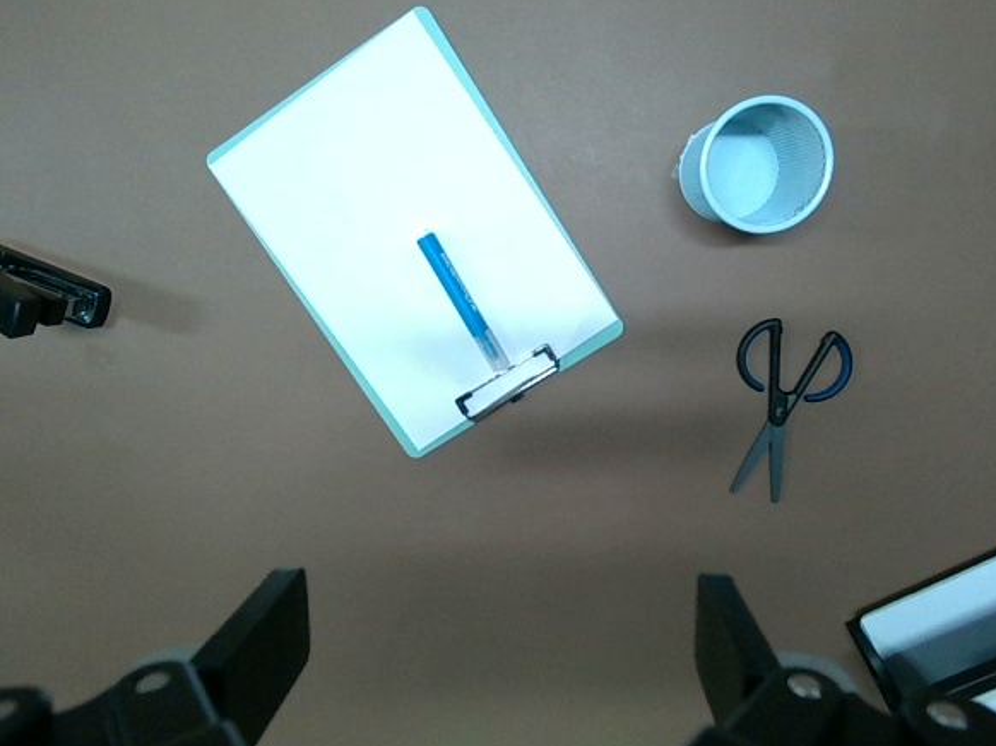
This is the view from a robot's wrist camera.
in-hand camera vertical offset from the gripper's centerline to the blue marker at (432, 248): Up: 9.8 cm
the blue marker horizontal offset from tool tip: Left: 8.4 cm
forward fingertip travel left to the blue marker: 39.4 cm
